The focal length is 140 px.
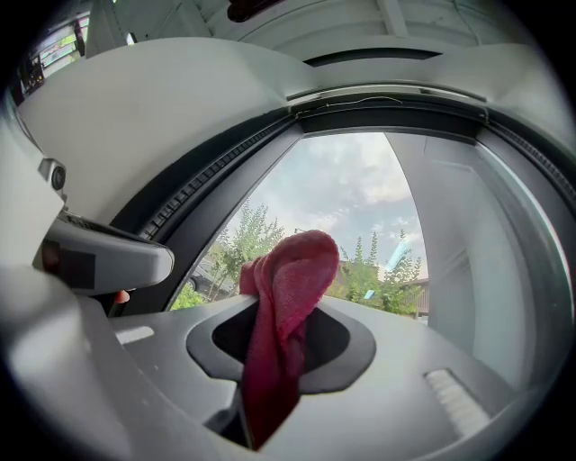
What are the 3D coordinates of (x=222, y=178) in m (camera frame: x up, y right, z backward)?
(0.082, -0.110, -0.208)

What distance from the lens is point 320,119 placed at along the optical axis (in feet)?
1.24

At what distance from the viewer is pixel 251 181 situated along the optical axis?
26.7cm

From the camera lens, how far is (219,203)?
209 mm

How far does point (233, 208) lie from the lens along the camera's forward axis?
0.781 ft

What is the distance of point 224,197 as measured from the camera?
21.6cm

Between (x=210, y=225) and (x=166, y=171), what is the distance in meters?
0.11

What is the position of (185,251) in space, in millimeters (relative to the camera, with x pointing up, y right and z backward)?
(-34, -146, -167)

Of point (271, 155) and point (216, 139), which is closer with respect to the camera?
point (216, 139)

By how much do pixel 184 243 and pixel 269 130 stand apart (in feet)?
1.02

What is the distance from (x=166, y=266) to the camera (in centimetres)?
7.9

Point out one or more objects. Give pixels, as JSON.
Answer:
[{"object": "red cloth", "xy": [288, 280]}]

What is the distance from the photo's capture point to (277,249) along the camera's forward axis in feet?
0.33

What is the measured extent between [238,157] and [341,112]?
0.36 metres

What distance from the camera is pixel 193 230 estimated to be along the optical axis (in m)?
0.17

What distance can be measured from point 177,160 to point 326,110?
0.43m

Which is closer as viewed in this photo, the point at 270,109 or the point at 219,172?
the point at 219,172

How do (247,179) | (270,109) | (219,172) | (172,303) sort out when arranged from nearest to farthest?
(172,303)
(219,172)
(247,179)
(270,109)
